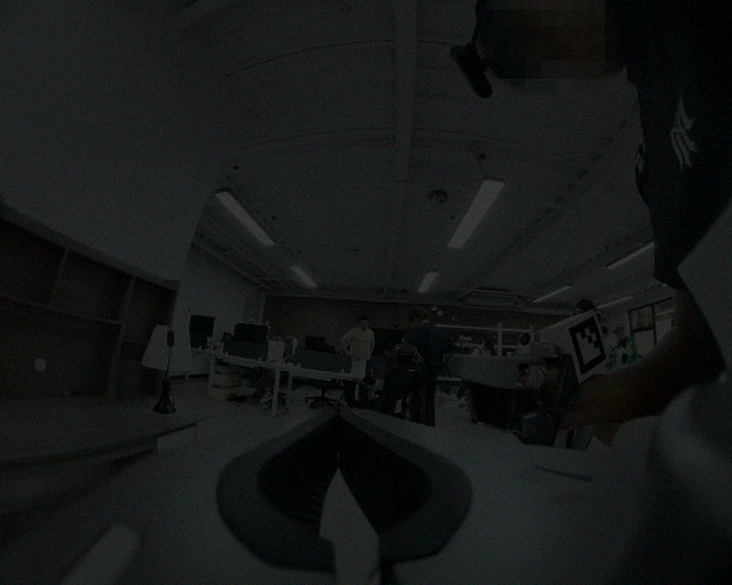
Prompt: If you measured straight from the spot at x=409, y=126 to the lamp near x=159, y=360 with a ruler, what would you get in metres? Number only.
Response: 2.14

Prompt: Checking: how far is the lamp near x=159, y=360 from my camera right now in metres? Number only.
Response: 0.53

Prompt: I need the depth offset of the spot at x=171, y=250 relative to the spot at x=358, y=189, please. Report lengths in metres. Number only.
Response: -1.53

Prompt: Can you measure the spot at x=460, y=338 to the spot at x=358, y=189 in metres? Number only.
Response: 4.03

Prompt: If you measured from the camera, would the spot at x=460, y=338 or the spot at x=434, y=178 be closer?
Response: spot at x=434, y=178

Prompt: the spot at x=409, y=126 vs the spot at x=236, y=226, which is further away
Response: spot at x=236, y=226

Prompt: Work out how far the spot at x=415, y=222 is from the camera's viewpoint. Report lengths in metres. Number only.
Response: 2.96

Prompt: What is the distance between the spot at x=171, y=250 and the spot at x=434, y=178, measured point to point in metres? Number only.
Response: 2.44

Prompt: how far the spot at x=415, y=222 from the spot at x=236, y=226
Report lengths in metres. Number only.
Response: 2.88

